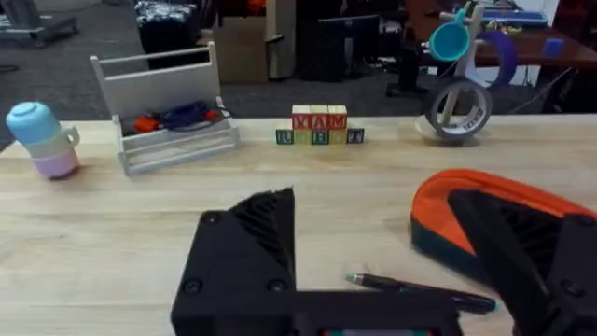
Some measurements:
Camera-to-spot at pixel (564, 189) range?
19.0 inches
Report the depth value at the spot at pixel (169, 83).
22.3 inches
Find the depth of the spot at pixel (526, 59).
49.9 inches
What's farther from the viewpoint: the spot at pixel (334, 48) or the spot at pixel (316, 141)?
The spot at pixel (334, 48)
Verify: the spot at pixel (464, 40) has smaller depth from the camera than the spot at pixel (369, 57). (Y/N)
Y
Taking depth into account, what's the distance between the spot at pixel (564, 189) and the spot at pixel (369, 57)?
121.3 inches
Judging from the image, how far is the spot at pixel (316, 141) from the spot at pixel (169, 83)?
10.4 inches
